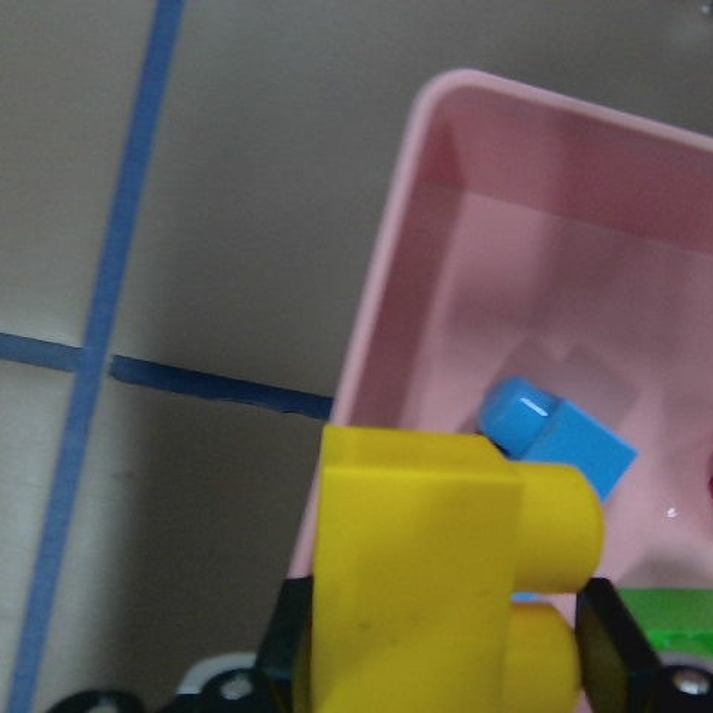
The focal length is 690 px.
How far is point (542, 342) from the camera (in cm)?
29.8
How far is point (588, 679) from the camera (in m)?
0.143
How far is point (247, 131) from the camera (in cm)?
27.6
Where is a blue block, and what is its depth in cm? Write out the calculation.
Pixel: (538, 427)
Opposite edges: (484, 402), (624, 472)
Apparent size = √((624 − 484)² + (472 − 402)²) = 157 px
True size ≈ 6.0 cm
Distance = focal length × true size / apparent size = 690 × 6.0 / 157 = 26.4 cm
